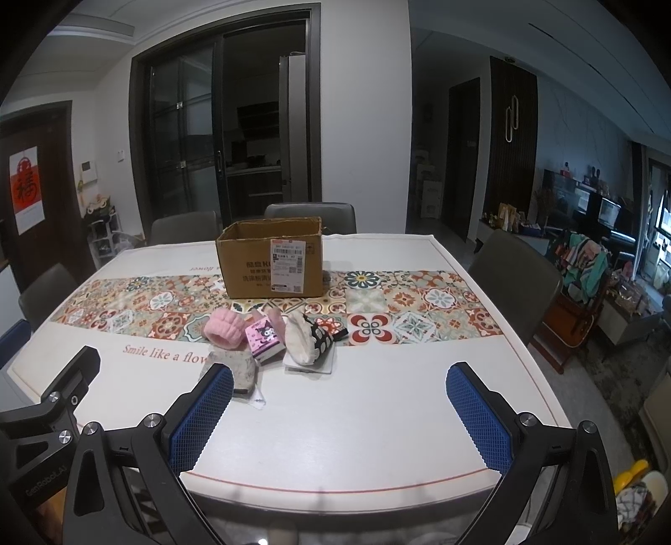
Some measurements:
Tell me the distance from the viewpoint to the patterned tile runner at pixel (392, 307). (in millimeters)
557 mm.
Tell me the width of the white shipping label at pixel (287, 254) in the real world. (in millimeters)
72 mm.
